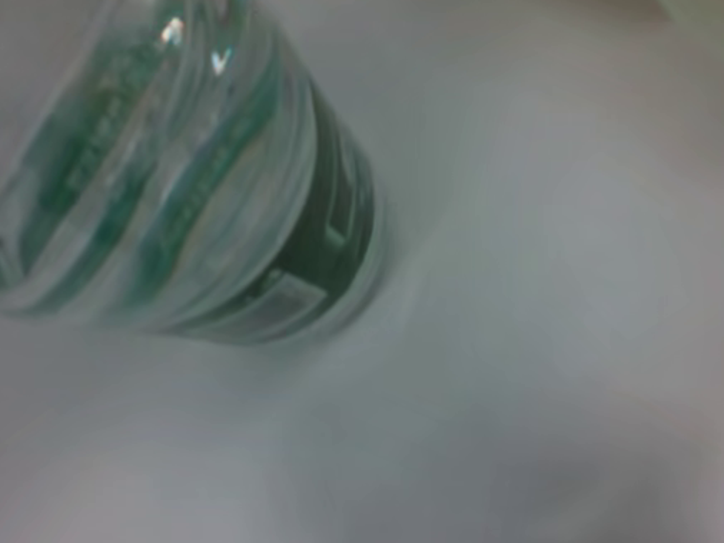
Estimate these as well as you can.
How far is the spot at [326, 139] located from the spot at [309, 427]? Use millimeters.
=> about 91 mm
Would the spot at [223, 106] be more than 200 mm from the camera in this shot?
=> no
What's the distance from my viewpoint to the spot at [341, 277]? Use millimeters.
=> about 177 mm
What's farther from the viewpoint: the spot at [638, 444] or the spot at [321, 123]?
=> the spot at [638, 444]
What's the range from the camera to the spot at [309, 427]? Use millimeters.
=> about 213 mm
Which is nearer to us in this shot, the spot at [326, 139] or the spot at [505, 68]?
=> the spot at [326, 139]
